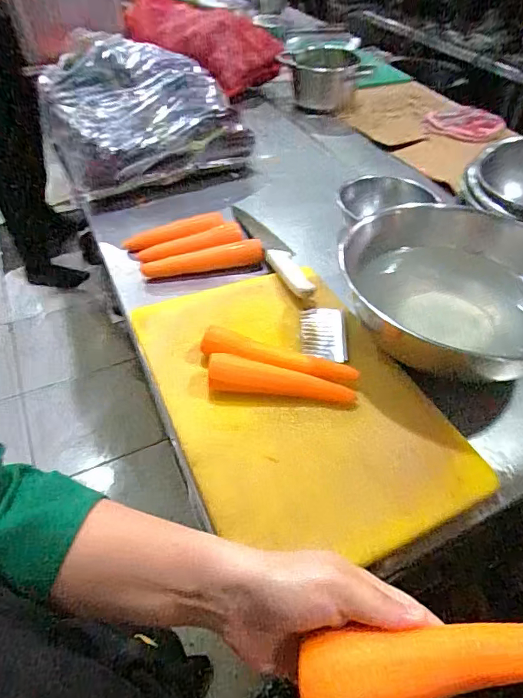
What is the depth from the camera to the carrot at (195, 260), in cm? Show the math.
Edges: (141, 273), (264, 250)
Actual size across the line of sight ≈ 21.0 cm
Size in the image = √((264 − 141)² + (273 − 250)²) = 125 px
Focal length ≈ 450 px
Distance from the camera = focal length × actual size / size in the image = 450 × 21.0 / 125 = 75.6 cm
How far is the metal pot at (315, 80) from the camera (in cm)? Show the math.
Edges: (282, 62), (359, 62)
Actual size across the line of sight ≈ 23.3 cm
Size in the image = 359 − 282 = 77 px
Distance from the camera = focal length × actual size / size in the image = 450 × 23.3 / 77 = 136.2 cm
